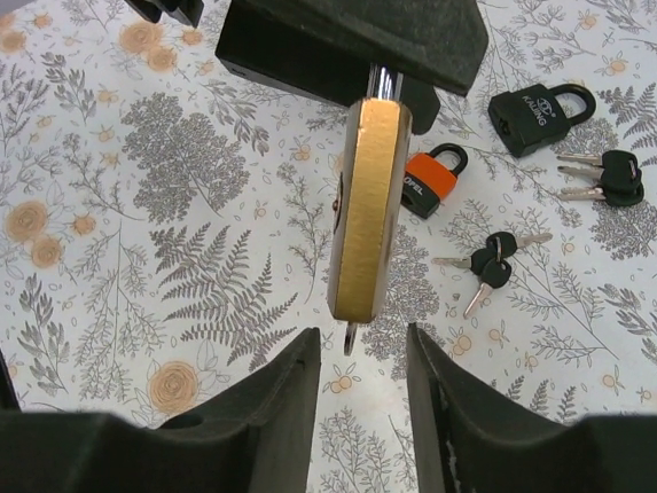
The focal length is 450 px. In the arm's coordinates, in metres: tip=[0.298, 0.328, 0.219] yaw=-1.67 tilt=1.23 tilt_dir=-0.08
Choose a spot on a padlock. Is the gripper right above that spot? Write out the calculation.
Padlock: pixel (529, 117)
Spot straight below the gripper: (363, 338)
Gap right in the picture ≈ 0.126 m
Gap up in the picture ≈ 0.223 m
Picture right, in the arm's axes = (cos(yaw), sin(yaw)) = (cos(-1.67), sin(-1.67)) = (-0.099, -0.995)
Picture up, in the arm's axes = (-sin(yaw), cos(yaw)) = (0.995, -0.099)
Move = gap right * picture right + gap up * picture up = 0.126 * (-0.099, -0.995) + 0.223 * (0.995, -0.099) = (0.209, -0.147) m
New position = tip + move = (0.298, 0.328) + (0.209, -0.147) = (0.507, 0.181) m
Distance to move = sqrt(0.209^2 + (-0.147)^2) = 0.256 m
Lined up (within 0.02 m)? 0.256 >= 0.02, so no
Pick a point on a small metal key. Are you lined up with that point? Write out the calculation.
Small metal key: pixel (495, 274)
Spot straight below the gripper: (363, 338)
Gap right in the picture ≈ 0.089 m
Gap up in the picture ≈ 0.091 m
Picture right, in the arm's axes = (cos(yaw), sin(yaw)) = (cos(-1.67), sin(-1.67)) = (-0.099, -0.995)
Picture up, in the arm's axes = (-sin(yaw), cos(yaw)) = (0.995, -0.099)
Move = gap right * picture right + gap up * picture up = 0.089 * (-0.099, -0.995) + 0.091 * (0.995, -0.099) = (0.082, -0.098) m
New position = tip + move = (0.298, 0.328) + (0.082, -0.098) = (0.380, 0.230) m
Distance to move = sqrt(0.082^2 + (-0.098)^2) = 0.128 m
Lined up (within 0.02 m)? 0.128 >= 0.02, so no
